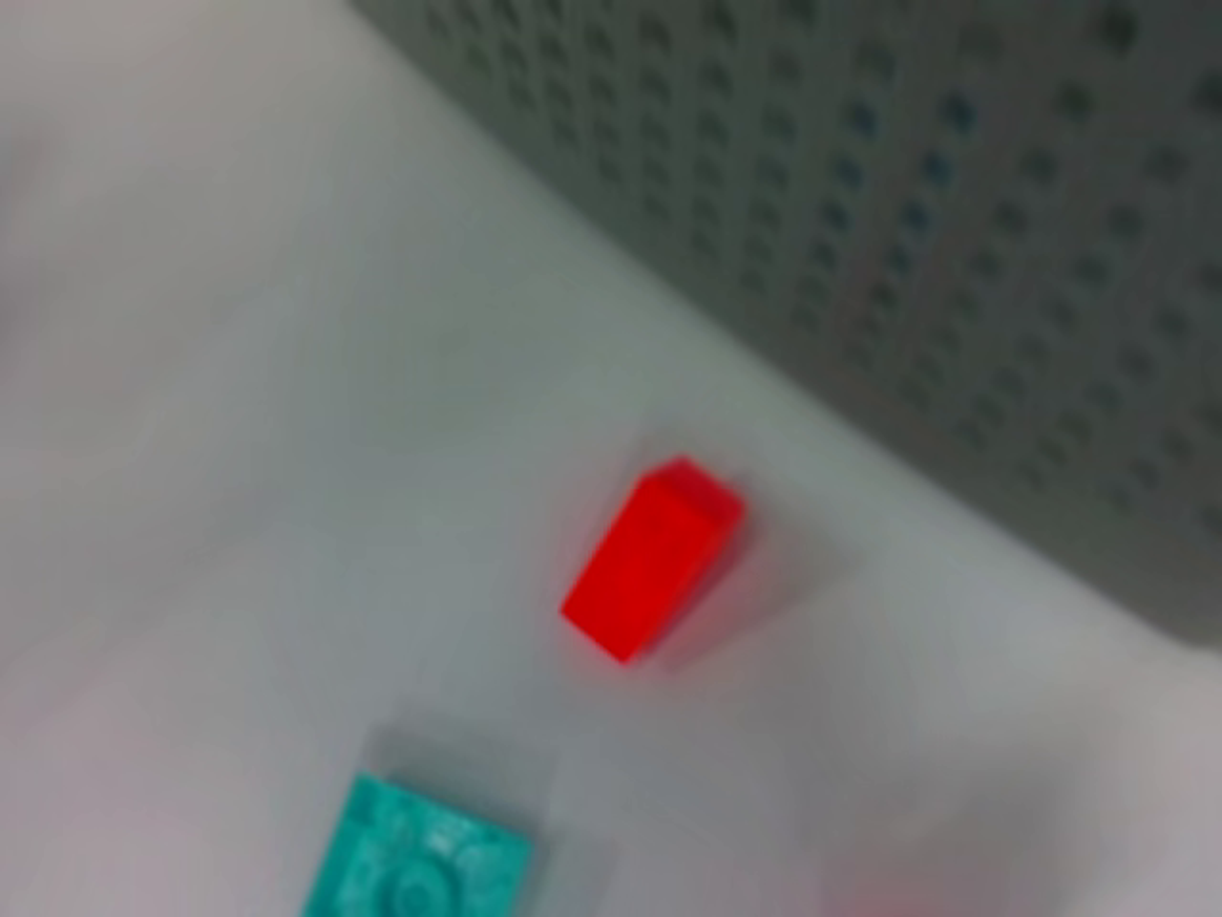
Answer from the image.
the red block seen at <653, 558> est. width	17 millimeters
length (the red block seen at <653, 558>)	36 millimeters
